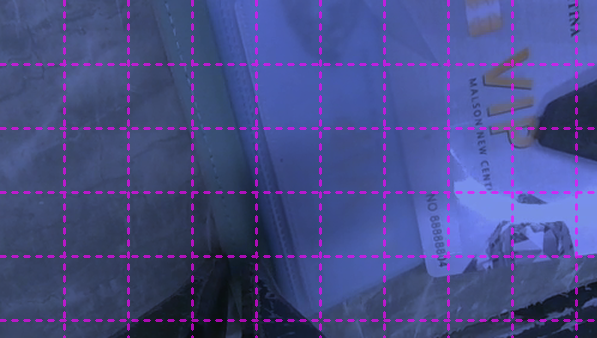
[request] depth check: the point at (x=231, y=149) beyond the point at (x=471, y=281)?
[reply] No.
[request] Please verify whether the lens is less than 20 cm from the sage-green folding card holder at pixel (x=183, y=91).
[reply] Yes.
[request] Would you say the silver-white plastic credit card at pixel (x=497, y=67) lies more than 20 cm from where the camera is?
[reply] No.
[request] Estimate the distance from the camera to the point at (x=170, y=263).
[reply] 14.4 cm.
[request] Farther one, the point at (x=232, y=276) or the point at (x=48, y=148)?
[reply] The point at (x=232, y=276).
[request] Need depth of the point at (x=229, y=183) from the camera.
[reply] 14.0 cm.
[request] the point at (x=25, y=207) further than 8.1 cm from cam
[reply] Yes.
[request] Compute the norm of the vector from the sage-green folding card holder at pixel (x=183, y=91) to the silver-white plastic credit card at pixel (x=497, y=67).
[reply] 8.3 cm.
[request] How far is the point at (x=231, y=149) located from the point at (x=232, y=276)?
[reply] 3.7 cm.
